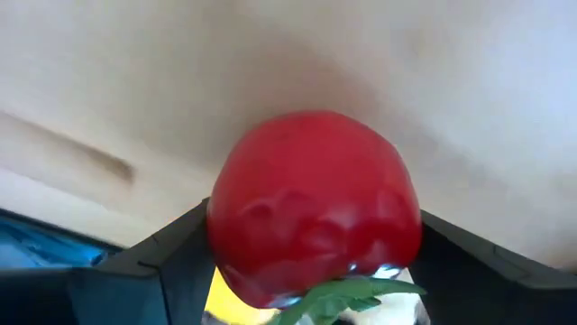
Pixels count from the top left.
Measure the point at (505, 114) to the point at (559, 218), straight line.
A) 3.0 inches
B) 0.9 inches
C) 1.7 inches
A
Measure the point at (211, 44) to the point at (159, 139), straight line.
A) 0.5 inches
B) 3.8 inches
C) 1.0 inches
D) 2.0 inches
D
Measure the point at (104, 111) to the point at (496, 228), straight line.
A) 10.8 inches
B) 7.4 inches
B
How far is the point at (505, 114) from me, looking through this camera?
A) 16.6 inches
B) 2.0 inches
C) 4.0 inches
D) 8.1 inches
C
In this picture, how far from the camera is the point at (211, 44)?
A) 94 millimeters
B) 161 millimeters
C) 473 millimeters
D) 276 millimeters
A
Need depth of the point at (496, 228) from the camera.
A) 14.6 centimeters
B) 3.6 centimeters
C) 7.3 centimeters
A
